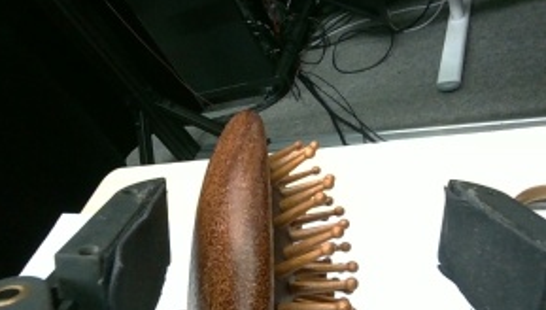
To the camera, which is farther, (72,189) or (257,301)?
(72,189)

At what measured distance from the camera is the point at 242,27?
4.974 feet

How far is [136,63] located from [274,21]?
2.057 ft

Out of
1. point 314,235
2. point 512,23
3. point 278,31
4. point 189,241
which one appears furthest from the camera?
point 278,31

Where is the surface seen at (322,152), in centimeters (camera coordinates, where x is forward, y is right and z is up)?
(43.1, 5.1, 0.2)

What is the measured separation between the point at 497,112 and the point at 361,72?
1.767 feet

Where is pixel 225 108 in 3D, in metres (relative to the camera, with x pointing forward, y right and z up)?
(1.731, -0.198, 0.191)

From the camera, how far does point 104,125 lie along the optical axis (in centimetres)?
151.6

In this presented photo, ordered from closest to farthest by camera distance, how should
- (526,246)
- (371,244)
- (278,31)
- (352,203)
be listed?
(526,246)
(371,244)
(352,203)
(278,31)

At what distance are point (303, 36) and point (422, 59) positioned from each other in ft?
1.914

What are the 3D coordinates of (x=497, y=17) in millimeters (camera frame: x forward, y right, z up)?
(1432, 769, 467)

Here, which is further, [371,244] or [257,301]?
[371,244]

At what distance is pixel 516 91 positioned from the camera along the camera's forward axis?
3.862ft

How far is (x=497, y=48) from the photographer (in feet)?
4.375

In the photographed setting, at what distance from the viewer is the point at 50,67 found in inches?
52.13

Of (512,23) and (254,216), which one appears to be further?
(512,23)

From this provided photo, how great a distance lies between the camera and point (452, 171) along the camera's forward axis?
0.342m

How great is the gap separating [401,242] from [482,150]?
11.7cm

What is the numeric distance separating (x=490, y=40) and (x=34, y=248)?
1604 mm

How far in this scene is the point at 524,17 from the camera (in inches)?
54.01

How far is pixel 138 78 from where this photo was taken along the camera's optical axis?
143.2 cm

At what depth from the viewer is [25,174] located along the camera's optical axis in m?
1.236

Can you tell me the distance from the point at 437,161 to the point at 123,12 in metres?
1.283
